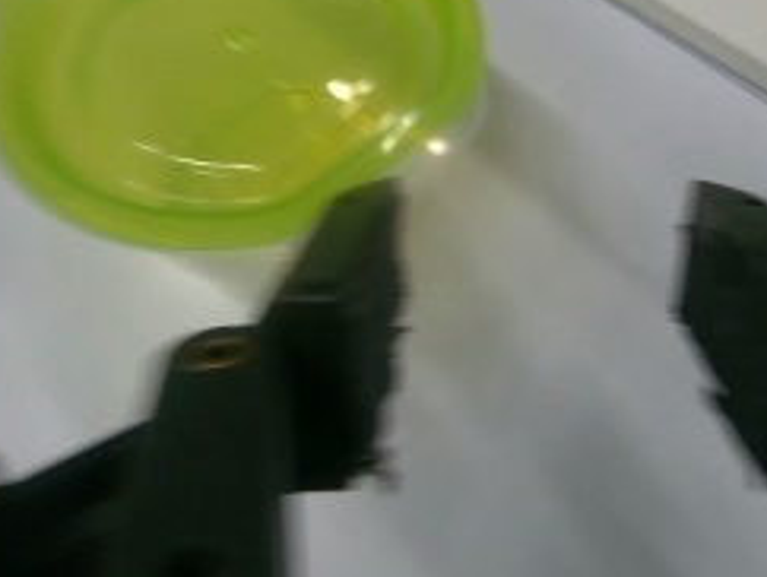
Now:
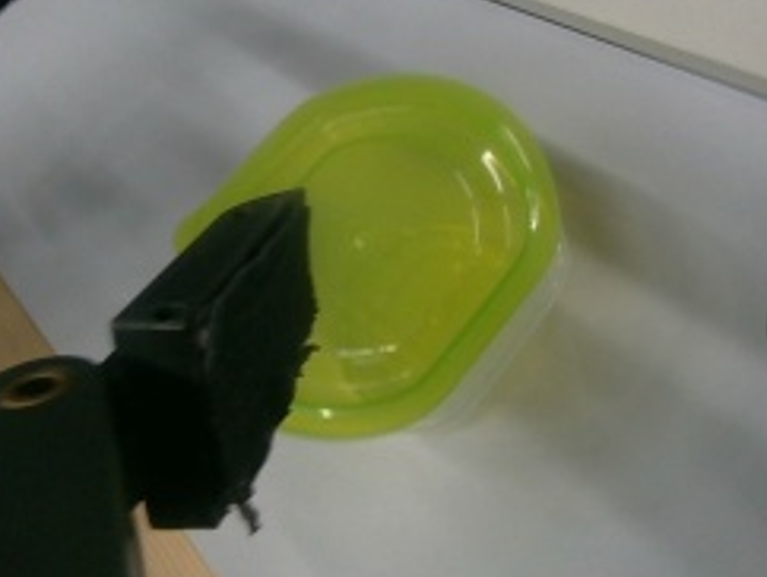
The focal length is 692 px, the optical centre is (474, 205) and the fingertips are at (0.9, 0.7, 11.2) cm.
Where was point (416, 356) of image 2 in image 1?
[266, 186]
